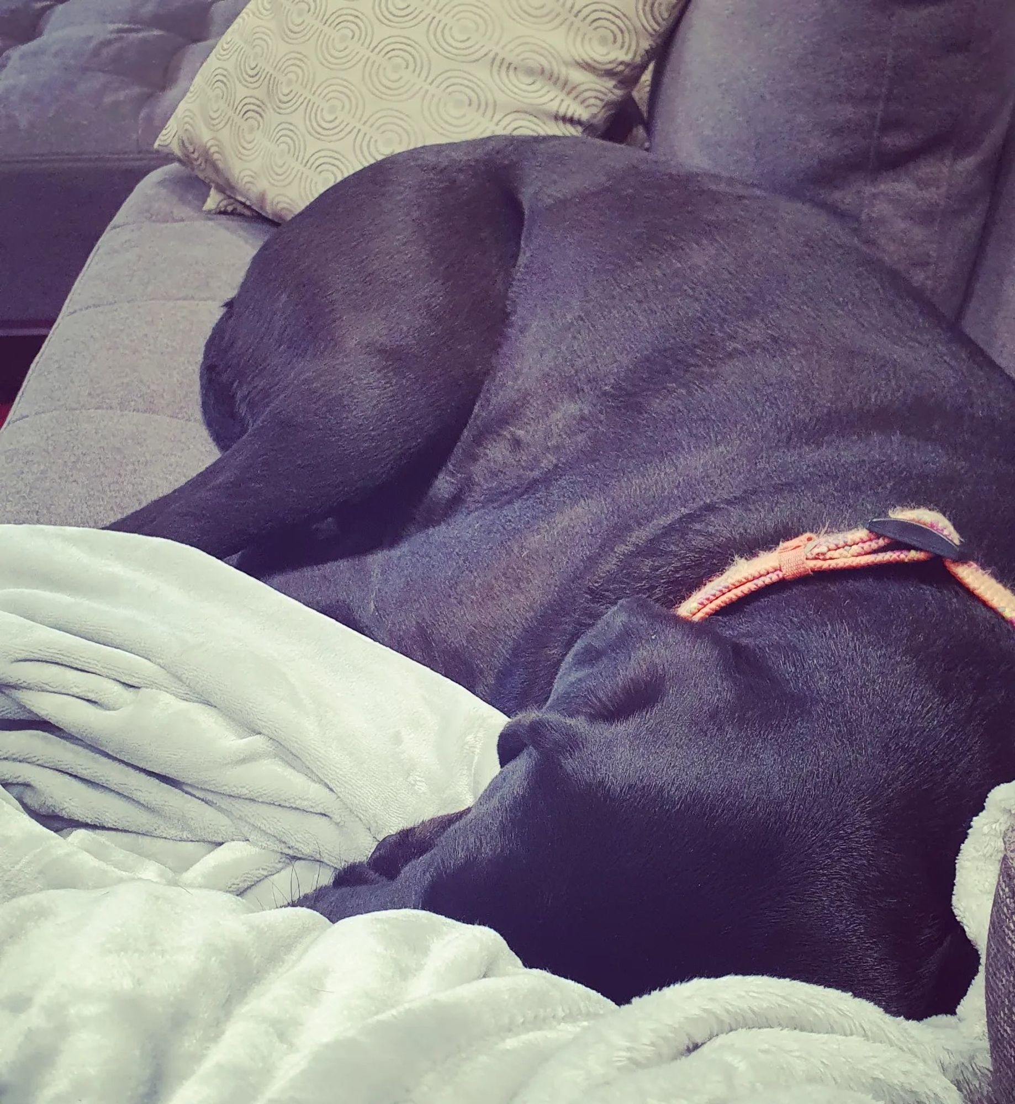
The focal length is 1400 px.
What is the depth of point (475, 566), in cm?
66.8
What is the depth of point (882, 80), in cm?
70.1
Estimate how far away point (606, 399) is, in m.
0.675
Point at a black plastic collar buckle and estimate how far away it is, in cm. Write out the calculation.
Pixel: (915, 536)
Edges: (868, 521), (963, 555)
Span in pixels = √((963 − 868)² + (555 − 521)²) = 101 px
Physical span ≈ 3.7 cm
Depth = focal length × physical span / span in pixels = 1400 × 3.7 / 101 = 51.3 cm
